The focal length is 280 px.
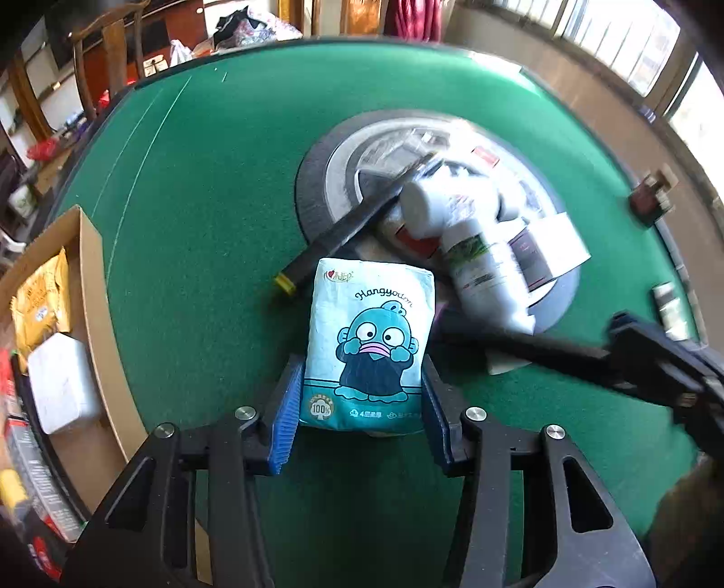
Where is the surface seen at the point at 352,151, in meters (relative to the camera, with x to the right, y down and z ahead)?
(-0.005, -0.113, 0.197)

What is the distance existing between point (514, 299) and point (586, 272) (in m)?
0.128

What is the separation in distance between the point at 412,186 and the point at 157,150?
248mm

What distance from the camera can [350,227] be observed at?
0.505 ft

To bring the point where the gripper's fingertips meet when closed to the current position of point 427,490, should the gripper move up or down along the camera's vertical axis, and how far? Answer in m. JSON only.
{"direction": "down", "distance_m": 0.061}

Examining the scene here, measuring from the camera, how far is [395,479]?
113 millimetres

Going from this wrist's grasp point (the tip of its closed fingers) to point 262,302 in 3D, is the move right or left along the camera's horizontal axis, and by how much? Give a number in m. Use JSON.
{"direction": "left", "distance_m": 0.051}

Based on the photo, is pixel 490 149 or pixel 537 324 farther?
pixel 490 149

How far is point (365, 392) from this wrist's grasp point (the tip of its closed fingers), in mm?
33

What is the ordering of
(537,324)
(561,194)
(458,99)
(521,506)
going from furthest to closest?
1. (458,99)
2. (561,194)
3. (537,324)
4. (521,506)

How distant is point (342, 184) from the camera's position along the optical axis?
181mm

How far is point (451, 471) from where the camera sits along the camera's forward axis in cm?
6.4

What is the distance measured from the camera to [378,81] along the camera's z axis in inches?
10.40

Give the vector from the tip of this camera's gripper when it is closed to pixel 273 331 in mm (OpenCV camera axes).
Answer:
(-43, -17, 7)

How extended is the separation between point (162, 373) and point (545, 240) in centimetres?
22.8

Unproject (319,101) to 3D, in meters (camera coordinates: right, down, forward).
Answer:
(-0.040, -0.199, 0.232)

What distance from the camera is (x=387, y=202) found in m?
0.162

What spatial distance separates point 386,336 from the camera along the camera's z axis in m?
0.104

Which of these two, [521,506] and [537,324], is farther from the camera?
[537,324]

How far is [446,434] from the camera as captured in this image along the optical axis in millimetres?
71

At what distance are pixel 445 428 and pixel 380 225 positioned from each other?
124mm

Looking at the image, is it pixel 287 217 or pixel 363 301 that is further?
pixel 287 217

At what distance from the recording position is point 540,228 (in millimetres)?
136

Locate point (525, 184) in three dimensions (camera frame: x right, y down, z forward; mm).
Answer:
(152, -103, 207)

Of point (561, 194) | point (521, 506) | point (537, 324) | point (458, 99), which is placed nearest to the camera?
point (521, 506)

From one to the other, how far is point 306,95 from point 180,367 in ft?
0.912

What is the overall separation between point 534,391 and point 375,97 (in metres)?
0.304
